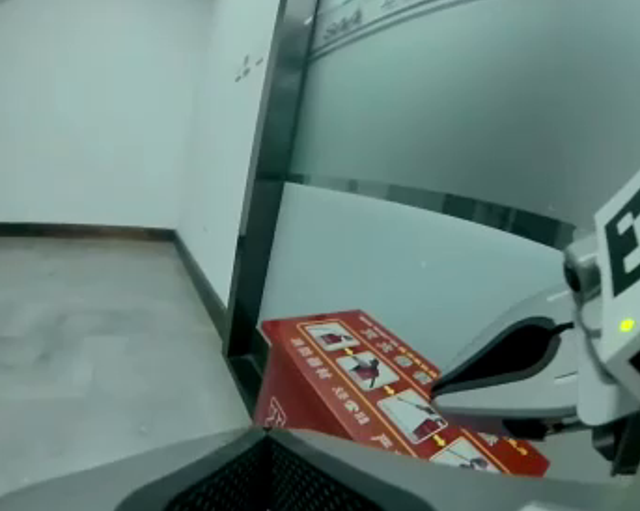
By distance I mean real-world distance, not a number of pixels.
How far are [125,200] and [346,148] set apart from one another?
8.551ft

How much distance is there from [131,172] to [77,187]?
0.559 m

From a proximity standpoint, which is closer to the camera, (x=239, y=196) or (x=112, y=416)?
(x=112, y=416)

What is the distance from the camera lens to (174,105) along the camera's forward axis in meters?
2.456

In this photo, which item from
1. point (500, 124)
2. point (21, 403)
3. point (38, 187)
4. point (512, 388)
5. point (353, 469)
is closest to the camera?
point (353, 469)

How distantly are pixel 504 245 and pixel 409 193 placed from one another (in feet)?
0.722

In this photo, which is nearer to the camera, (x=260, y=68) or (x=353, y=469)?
(x=353, y=469)

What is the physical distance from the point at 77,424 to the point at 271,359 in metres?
0.765

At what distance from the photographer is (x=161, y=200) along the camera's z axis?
263.6 centimetres

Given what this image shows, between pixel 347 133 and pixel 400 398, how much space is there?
2.175ft

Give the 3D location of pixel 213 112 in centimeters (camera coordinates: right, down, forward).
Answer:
(-68.2, -99.4, 173.5)

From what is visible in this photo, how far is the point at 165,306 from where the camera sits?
144.4 cm

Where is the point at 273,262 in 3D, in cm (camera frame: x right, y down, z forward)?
(-17.4, 2.3, 104.7)

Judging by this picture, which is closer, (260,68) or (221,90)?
(260,68)

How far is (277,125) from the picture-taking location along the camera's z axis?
3.103 ft

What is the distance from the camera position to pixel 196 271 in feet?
5.962

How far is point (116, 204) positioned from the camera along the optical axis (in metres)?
2.347

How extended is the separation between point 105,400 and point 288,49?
1386mm

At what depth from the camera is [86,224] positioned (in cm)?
219.8

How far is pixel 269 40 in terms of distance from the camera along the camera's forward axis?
3.433 feet

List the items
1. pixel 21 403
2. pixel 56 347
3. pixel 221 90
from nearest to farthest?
pixel 21 403
pixel 56 347
pixel 221 90

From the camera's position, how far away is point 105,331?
1042 mm

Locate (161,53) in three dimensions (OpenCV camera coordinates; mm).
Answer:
(-1452, -2086, 2222)
